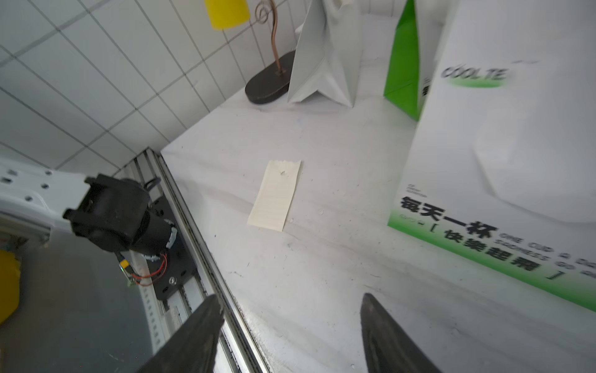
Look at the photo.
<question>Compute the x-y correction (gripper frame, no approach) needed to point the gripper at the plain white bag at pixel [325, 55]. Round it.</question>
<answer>Right 6 cm; up 12 cm</answer>
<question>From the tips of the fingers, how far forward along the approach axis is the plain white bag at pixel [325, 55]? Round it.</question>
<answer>Around 38 cm</answer>
